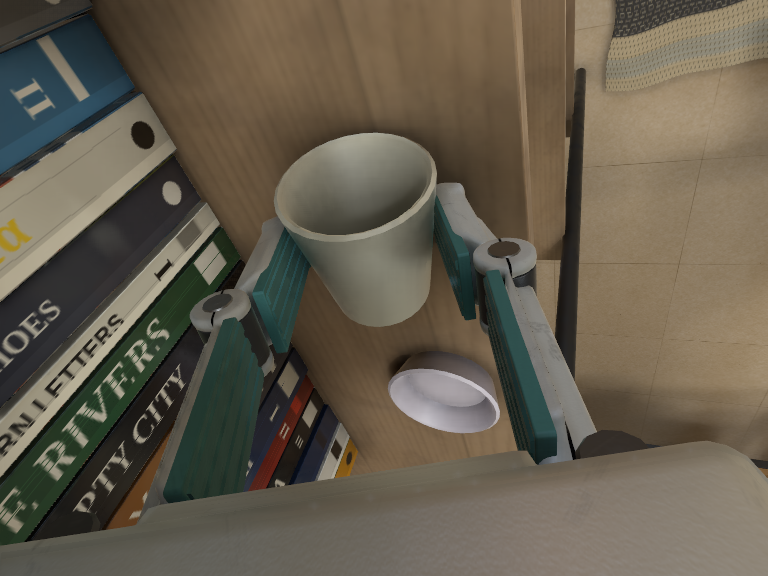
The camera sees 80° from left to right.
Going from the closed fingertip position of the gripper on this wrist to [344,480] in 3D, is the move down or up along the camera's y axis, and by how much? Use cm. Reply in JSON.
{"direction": "down", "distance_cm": 4.1}

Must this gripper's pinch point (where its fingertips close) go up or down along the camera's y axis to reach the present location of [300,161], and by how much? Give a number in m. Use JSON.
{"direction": "up", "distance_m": 0.034}

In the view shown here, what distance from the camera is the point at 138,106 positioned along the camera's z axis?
20.7 centimetres

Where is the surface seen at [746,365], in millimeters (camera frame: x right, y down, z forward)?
(1114, 238, 1408)

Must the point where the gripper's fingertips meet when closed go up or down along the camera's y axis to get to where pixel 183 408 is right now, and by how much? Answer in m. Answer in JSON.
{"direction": "down", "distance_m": 0.041}

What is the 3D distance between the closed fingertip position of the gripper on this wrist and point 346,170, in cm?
4.0

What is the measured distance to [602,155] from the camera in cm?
108.4

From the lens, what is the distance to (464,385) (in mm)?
294

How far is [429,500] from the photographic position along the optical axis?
5.0 centimetres

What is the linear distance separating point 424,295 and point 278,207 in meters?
0.073

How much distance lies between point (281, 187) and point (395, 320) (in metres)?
0.072

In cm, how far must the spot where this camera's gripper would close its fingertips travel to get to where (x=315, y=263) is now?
2.0

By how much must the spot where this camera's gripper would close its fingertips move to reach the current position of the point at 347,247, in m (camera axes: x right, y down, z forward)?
(-0.006, 0.002, -0.022)

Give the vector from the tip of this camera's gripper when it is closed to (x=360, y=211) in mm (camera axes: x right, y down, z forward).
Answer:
(-4, -19, 34)

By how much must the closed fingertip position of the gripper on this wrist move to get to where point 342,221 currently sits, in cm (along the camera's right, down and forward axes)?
(-1.2, -1.5, 3.3)

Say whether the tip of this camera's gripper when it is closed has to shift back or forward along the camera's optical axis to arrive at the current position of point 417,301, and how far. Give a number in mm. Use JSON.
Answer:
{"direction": "forward", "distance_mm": 24}

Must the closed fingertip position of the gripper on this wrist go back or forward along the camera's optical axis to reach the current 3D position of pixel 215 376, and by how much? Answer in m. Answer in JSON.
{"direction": "back", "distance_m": 0.067}

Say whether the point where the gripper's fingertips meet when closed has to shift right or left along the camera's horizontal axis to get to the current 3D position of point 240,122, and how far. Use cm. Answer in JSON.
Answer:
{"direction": "left", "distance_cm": 5.8}

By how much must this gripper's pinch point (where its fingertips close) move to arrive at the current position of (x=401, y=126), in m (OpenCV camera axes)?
(0.013, -0.049, 0.011)

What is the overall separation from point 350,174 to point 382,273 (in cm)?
5.2
